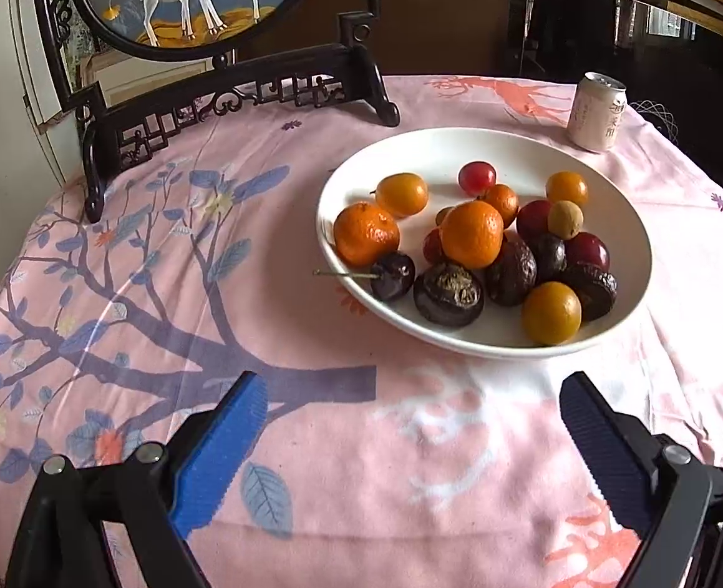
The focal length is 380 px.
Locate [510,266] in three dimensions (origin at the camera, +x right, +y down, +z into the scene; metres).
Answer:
(0.087, -0.016, 0.213)

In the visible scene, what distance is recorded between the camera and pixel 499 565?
0.144 meters

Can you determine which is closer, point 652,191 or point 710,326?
point 710,326

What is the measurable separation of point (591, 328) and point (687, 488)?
17.2 cm

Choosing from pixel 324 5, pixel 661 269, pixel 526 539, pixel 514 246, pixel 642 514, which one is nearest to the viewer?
pixel 642 514

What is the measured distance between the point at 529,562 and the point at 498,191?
0.242 metres

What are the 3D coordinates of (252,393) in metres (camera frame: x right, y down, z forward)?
(-0.034, 0.030, 0.112)

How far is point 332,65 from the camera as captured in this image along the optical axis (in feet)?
1.363

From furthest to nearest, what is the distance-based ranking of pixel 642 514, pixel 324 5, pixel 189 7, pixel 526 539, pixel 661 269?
pixel 324 5
pixel 189 7
pixel 661 269
pixel 526 539
pixel 642 514

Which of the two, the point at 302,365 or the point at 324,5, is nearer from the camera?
the point at 302,365

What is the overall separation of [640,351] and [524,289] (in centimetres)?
10.3

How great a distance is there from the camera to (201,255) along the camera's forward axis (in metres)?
0.294

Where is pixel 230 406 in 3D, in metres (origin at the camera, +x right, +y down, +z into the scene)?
(-0.036, 0.031, 0.097)

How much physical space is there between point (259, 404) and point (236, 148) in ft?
1.224

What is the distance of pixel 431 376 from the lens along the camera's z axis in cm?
21.6

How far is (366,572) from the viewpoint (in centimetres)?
14.9

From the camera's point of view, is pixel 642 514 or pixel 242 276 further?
pixel 242 276

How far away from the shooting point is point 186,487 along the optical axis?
69 millimetres

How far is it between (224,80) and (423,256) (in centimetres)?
32.2

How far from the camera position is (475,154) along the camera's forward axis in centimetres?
34.1

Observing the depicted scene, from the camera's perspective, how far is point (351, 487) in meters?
0.179

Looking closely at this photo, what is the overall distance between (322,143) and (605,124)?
1.077 feet

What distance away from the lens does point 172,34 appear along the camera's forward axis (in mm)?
313
